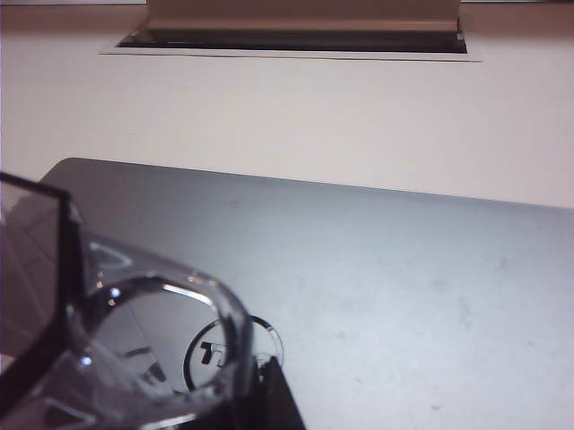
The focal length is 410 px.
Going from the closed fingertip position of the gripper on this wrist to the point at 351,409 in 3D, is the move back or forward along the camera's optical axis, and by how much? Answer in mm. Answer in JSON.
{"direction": "forward", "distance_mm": 54}

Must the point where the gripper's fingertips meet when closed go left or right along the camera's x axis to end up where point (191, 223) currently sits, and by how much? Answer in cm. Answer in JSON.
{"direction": "left", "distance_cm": 4.6}

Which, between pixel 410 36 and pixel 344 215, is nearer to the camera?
pixel 344 215

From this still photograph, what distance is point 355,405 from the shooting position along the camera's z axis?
151mm

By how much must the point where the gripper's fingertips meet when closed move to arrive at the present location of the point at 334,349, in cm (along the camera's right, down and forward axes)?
(2.6, 1.9, 7.1)

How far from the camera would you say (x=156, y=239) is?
0.216 metres

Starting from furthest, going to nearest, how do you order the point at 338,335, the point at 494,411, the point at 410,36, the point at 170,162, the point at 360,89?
1. the point at 410,36
2. the point at 360,89
3. the point at 170,162
4. the point at 338,335
5. the point at 494,411

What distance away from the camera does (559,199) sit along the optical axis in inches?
9.69

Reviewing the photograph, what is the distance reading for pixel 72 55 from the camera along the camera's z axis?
0.448m

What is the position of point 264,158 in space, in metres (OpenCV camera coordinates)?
(-0.020, -0.040, 0.294)

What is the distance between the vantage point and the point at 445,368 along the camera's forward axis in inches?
6.25

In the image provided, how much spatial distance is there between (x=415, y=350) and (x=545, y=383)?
0.155 ft

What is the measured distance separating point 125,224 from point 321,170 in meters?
0.130

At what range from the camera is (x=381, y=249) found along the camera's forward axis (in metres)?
0.202

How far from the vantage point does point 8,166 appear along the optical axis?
0.307 metres

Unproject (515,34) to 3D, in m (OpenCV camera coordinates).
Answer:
(0.227, -0.182, 0.415)

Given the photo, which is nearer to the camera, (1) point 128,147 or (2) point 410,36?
(1) point 128,147

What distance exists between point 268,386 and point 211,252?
0.075 metres

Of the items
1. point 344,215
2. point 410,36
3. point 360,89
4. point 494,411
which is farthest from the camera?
point 410,36

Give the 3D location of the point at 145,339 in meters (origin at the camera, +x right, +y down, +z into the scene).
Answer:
(-0.062, 0.054, 0.175)

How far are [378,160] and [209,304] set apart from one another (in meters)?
0.159

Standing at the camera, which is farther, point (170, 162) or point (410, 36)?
point (410, 36)

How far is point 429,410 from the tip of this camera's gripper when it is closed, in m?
0.086

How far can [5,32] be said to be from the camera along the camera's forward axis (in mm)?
519

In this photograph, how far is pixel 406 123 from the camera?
1.033 feet

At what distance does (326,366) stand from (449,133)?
0.692 ft

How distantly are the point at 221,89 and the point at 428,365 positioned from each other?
29.8 cm
